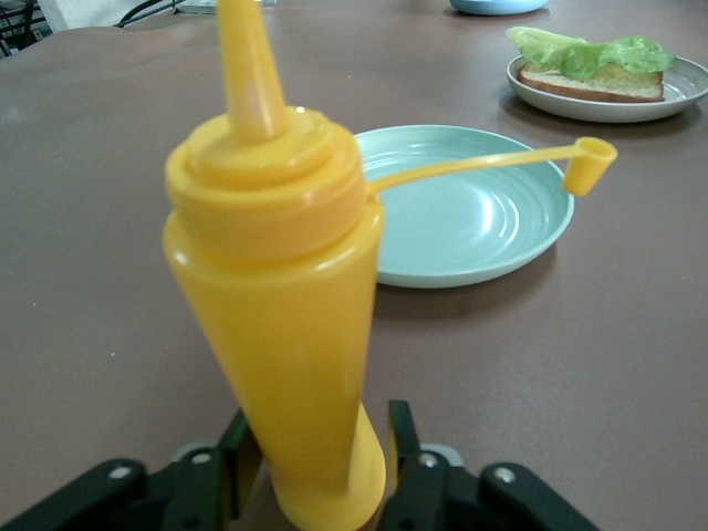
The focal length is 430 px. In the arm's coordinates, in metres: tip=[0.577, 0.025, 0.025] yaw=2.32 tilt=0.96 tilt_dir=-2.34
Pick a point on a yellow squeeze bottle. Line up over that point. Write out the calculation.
Yellow squeeze bottle: at (273, 226)
Where the gripper would land: (328, 423)
Gap right in the image: about 0.006 m (measured in the arm's xy plane; from this camera angle, the point appears left of the landing spot)
Gap up in the image: about -0.027 m (measured in the arm's xy plane; from this camera angle, the point appears above the landing spot)
Image right, in the arm's axes = (cos(yaw), sin(yaw)) = (cos(2.32), sin(2.32)) = (-0.681, 0.732)
Image up, in the arm's axes = (-sin(yaw), cos(yaw)) = (-0.732, -0.681)
Move = gap right * image right + gap up * image up = 0.006 * (-0.681, 0.732) + (-0.027) * (-0.732, -0.681) = (0.016, 0.023) m
Target = tip + move = (0.577, 0.025) + (0.016, 0.023) = (0.593, 0.048) m
Distance to move = sqrt(0.016^2 + 0.023^2) = 0.028 m
Lined up before moving (within 0.02 m)? 0.028 >= 0.02, so no
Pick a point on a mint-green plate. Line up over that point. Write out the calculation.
Mint-green plate: at (468, 227)
Where the gripper would land: (328, 423)
Gap right in the image: about 0.088 m
Gap up in the image: about 0.153 m
Image right, in the arm's axes = (cos(yaw), sin(yaw)) = (cos(2.32), sin(2.32)) = (-0.681, 0.732)
Image up, in the arm's axes = (-sin(yaw), cos(yaw)) = (-0.732, -0.681)
Move = gap right * image right + gap up * image up = 0.088 * (-0.681, 0.732) + 0.153 * (-0.732, -0.681) = (-0.172, -0.040) m
Target = tip + move = (0.577, 0.025) + (-0.172, -0.040) = (0.405, -0.015) m
Distance to move = sqrt((-0.172)^2 + (-0.040)^2) = 0.177 m
Lined up before moving (within 0.02 m)? 0.177 >= 0.02, so no
